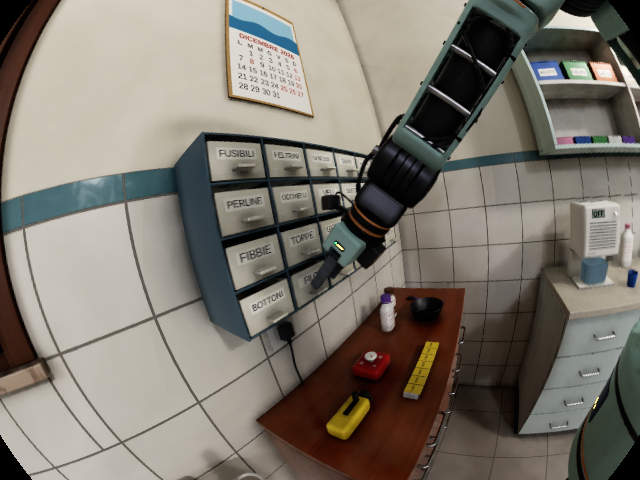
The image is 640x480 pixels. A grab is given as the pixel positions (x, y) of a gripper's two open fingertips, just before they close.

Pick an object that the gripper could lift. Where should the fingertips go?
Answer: [[408, 371], [437, 372]]

